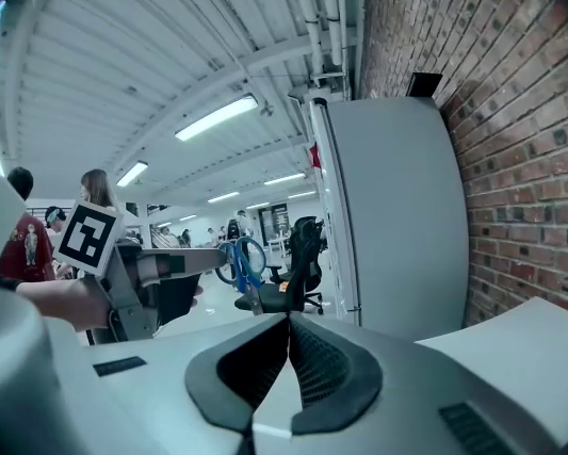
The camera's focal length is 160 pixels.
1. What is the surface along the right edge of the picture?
It is a brick wall.
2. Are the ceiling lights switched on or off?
The ceiling lights are switched on.
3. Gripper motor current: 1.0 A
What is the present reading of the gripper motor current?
The gripper motor current reads 1.0 A.
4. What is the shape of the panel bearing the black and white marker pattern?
The panel is square.
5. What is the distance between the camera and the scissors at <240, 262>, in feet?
0.7
